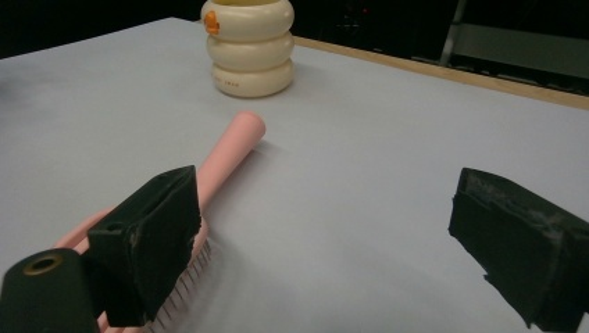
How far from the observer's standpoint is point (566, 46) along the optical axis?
1282 millimetres

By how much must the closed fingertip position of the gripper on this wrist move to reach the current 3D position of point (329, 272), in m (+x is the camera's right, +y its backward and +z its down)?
(0.013, -0.071, 0.058)

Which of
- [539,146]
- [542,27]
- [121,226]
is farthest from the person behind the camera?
[542,27]

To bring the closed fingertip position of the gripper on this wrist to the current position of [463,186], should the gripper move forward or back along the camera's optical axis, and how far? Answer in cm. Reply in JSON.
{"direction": "back", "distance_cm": 2.7}

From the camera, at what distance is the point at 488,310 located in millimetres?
165

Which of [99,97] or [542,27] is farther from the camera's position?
[542,27]

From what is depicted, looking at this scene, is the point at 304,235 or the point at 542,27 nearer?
the point at 304,235

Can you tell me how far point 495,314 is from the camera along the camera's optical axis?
0.16m

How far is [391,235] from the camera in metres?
0.20

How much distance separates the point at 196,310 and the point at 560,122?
38.2 centimetres

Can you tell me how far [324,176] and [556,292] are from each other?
0.632 ft

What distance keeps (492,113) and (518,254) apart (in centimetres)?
31.9

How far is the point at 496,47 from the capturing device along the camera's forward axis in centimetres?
143.1

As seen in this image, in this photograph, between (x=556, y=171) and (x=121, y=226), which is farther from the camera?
(x=556, y=171)

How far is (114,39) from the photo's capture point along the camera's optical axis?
54.0cm

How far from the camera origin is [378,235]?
20.5 centimetres

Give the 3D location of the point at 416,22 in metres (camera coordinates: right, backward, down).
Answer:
(0.650, -1.601, -0.764)

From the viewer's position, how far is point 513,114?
0.33 m

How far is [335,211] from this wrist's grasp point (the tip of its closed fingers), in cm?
11.4

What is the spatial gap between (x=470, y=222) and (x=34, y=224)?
0.885 ft

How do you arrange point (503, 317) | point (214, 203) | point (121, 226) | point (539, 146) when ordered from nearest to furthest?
1. point (121, 226)
2. point (503, 317)
3. point (214, 203)
4. point (539, 146)

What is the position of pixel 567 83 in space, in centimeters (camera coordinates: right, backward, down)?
(122.8, -134.9, -36.9)

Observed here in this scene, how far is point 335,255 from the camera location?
19.2cm

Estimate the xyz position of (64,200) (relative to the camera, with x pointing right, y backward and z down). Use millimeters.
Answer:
(-177, -231, 27)

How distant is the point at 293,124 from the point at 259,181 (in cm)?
9.2

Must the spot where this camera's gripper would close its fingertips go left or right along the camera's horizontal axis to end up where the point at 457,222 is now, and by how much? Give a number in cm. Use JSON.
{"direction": "right", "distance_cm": 3.9}

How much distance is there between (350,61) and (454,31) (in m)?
1.35
